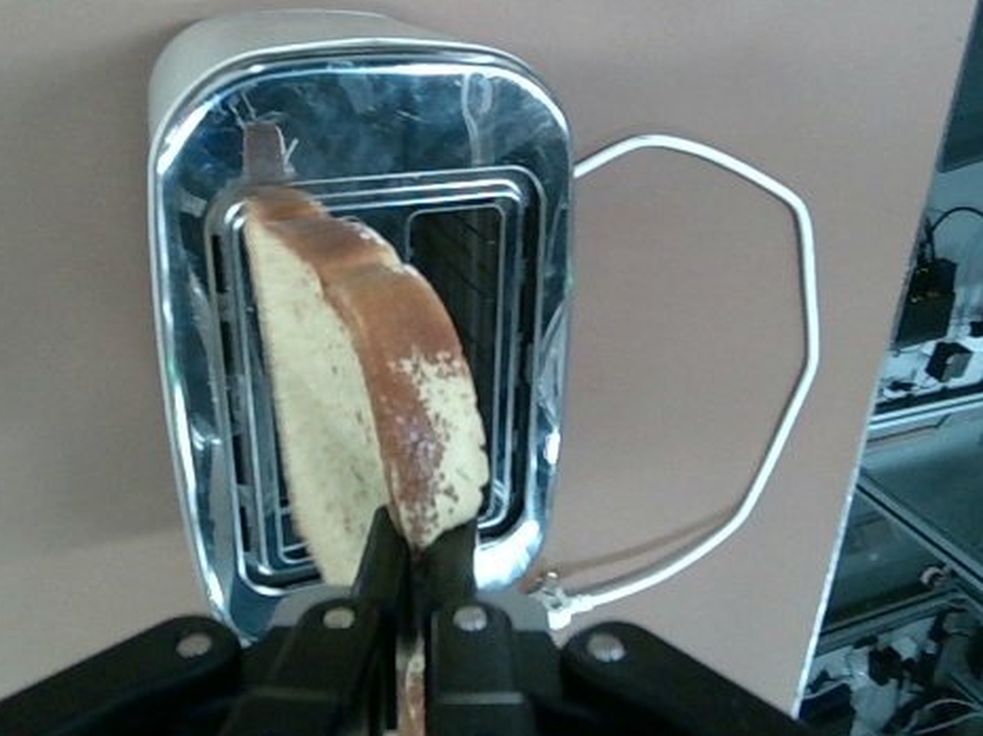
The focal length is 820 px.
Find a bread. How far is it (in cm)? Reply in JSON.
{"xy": [373, 383], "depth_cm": 14.0}
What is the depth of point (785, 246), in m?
0.60
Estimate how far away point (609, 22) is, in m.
0.49
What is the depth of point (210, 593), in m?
0.32
